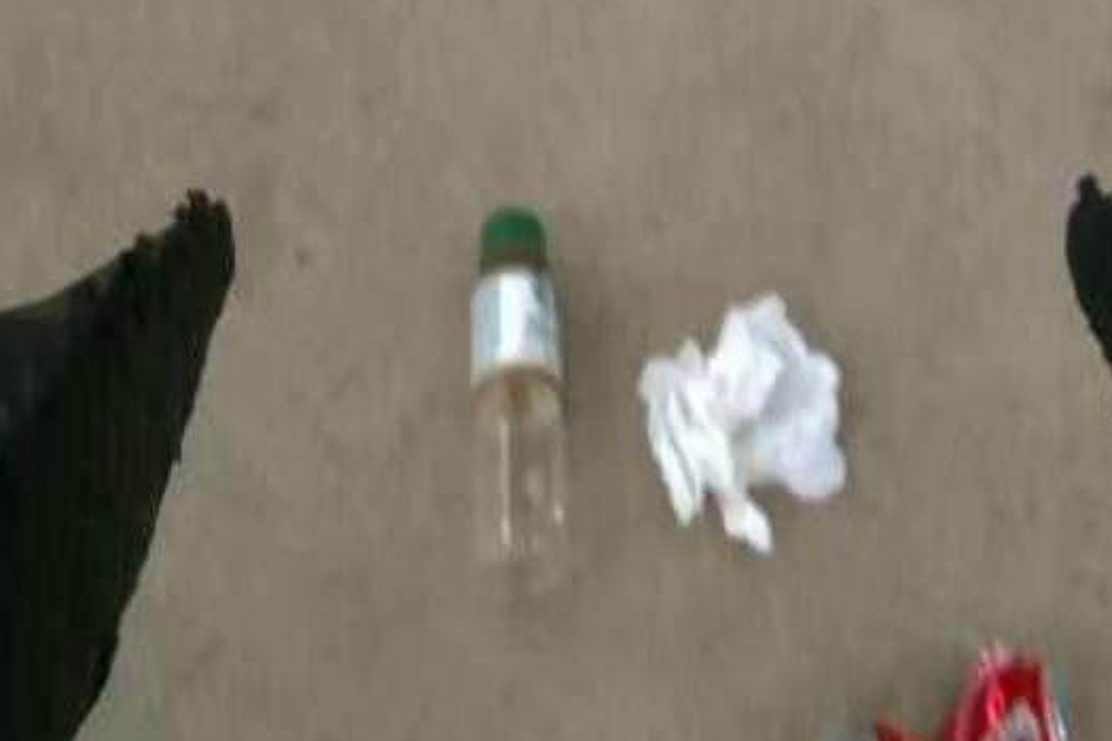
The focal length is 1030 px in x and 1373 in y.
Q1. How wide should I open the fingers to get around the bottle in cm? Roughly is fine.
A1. About 5 centimeters

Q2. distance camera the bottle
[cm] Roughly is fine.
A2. About 56 centimeters

